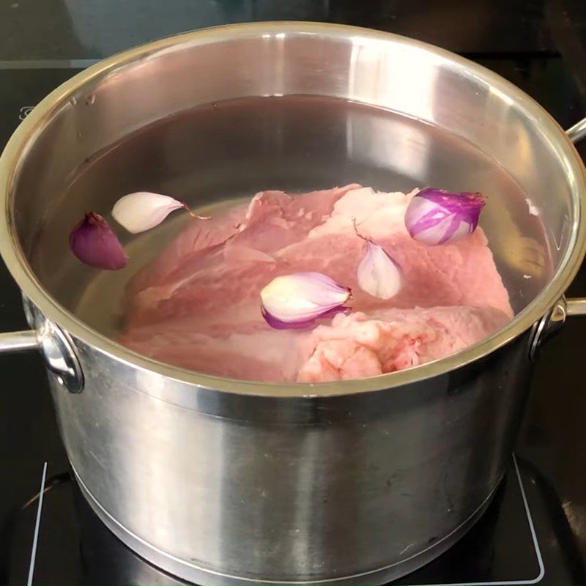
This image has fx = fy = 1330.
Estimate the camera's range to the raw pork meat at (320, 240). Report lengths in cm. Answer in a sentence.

The z-distance from the camera to the raw pork meat at (320, 240) is 51.5cm.

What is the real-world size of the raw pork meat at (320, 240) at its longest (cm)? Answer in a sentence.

The physical length of the raw pork meat at (320, 240) comes to roughly 13.8cm.

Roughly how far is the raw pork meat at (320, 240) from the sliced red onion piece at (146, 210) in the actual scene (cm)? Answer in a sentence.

Going straight from the raw pork meat at (320, 240) to the sliced red onion piece at (146, 210) covers 7.0cm.

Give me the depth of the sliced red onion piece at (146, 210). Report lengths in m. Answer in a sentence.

The estimated depth of the sliced red onion piece at (146, 210) from the camera is 0.524m.

